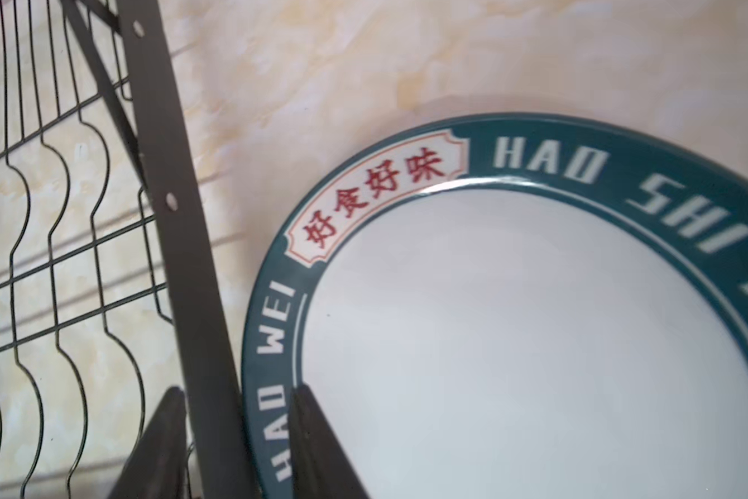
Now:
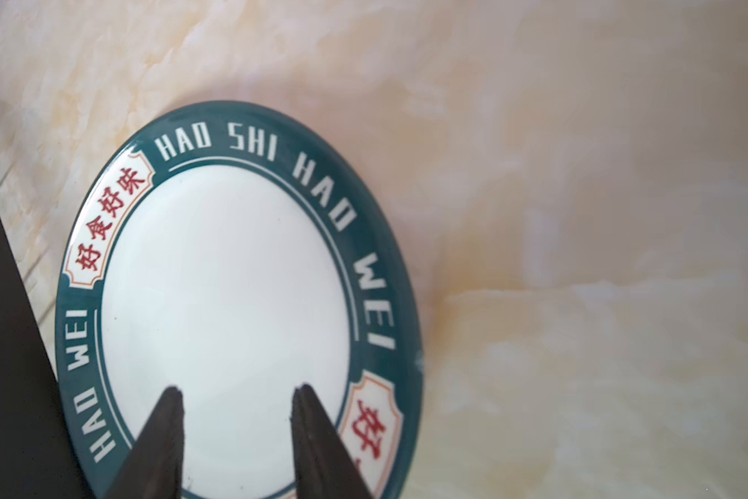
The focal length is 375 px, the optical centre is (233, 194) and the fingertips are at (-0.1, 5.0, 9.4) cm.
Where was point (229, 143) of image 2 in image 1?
[629, 196]
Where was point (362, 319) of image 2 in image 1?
out of view
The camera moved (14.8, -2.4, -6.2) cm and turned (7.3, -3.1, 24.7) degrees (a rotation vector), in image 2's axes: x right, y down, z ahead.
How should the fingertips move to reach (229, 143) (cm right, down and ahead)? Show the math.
In image 1: (629, 196)
Lens distortion: small
With the camera's turn undone = (629, 196) rotated by (-7.3, 3.1, -24.7) degrees = (638, 67)
Shift in x = 638 − 229 = 409 px
Pixels from centre = 638 − 233 = 405 px
Depth = (focal length × move right − pixels from centre × move ahead) ÷ shift = (375 × 14.8 − 405 × (-6.2)) ÷ 409 = (5550 − (-2511)) ÷ 409 = 8061 ÷ 409 = 19.7 cm
Right of the camera ≈ -0.2 cm
Down from the camera ≈ -2.5 cm
Offset = (right, down, depth) − fingertips = (-0.2, -2.5, 19.7) − (-0.1, 5.0, 9.4) = (-0.1, -7.5, 10.3) cm
Between the fingers? no
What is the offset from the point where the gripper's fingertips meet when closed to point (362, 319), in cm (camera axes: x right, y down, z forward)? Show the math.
In image 1: out of view, so can't triangulate
Depth by eye ≈ 14.8 cm
Right of the camera ≈ 5.1 cm
Down from the camera ≈ 4.6 cm
Offset = (right, down, depth) − fingertips = (5.1, 4.6, 14.8) − (-0.1, 5.0, 9.4) = (5.2, -0.4, 5.4) cm
Between the fingers? no
